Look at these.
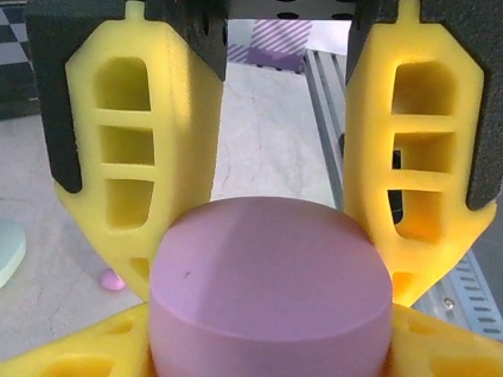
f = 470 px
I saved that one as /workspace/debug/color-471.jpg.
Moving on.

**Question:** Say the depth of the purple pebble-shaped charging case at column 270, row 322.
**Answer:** 2.5 inches

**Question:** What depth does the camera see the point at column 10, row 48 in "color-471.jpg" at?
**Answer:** 19.5 inches

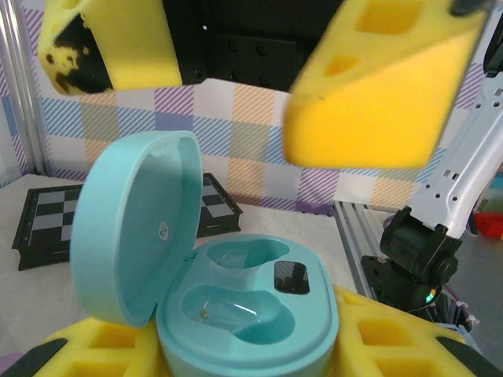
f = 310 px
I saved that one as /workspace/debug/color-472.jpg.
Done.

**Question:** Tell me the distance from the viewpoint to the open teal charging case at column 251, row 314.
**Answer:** 2.8 inches

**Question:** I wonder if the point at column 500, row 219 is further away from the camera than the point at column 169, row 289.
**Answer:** Yep

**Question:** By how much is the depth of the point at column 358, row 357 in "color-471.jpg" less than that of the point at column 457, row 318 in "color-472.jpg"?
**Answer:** 15.3 inches

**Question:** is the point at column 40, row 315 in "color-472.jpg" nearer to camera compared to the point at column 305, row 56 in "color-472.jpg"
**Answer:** Nope

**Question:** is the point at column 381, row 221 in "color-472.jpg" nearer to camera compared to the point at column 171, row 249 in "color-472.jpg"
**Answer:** Nope

